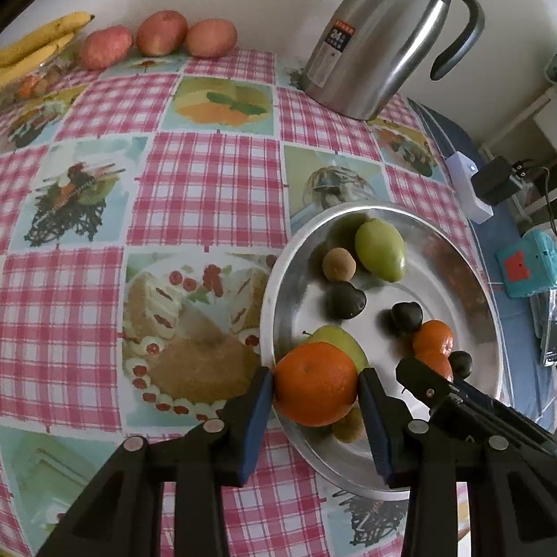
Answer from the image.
the small black fruit located at 346,300 measured width: 2.6 cm.
range the small black fruit located at 346,300 to the shiny steel bowl located at 440,278: 12.1 cm.
the small black fruit located at 346,300 or the shiny steel bowl farther away: The shiny steel bowl.
